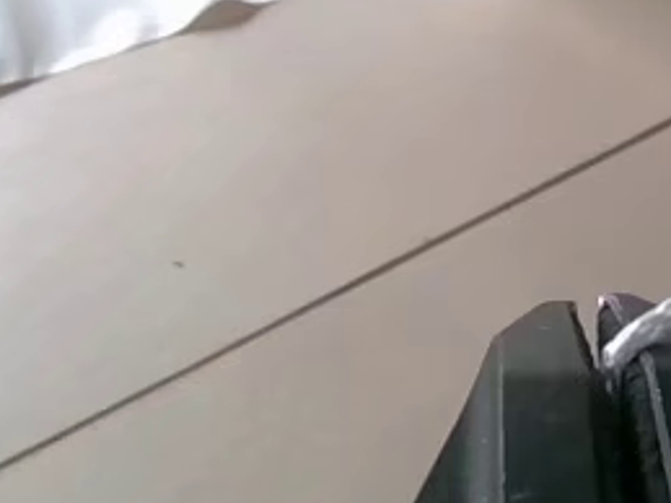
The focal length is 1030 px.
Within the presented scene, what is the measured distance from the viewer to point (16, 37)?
0.332 meters

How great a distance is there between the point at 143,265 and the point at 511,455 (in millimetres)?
168

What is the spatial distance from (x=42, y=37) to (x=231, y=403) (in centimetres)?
19.4

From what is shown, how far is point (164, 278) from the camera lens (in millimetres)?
218

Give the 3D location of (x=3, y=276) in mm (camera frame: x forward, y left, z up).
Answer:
(239, 72, -6)

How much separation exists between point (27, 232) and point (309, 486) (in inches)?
4.88

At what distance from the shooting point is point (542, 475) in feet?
0.210

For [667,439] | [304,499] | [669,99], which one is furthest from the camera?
[669,99]

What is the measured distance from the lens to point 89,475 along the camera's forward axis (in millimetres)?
174

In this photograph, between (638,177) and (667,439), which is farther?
(638,177)

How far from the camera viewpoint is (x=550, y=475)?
0.064m

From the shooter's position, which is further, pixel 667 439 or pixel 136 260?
pixel 136 260

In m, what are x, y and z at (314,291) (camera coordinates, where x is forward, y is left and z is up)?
(0.199, 0.003, -0.008)

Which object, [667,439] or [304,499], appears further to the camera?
[304,499]

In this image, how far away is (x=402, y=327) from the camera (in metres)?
0.183

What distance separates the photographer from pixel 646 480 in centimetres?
6.4

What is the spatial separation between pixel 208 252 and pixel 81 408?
0.151ft

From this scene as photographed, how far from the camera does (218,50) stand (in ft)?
1.049

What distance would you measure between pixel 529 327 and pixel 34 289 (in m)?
0.168

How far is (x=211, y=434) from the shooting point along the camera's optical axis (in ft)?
0.571

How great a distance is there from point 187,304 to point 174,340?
0.011 m

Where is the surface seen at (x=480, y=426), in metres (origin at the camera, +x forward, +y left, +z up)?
(0.068, -0.010, -0.012)

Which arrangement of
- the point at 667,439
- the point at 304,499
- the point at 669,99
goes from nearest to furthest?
1. the point at 667,439
2. the point at 304,499
3. the point at 669,99
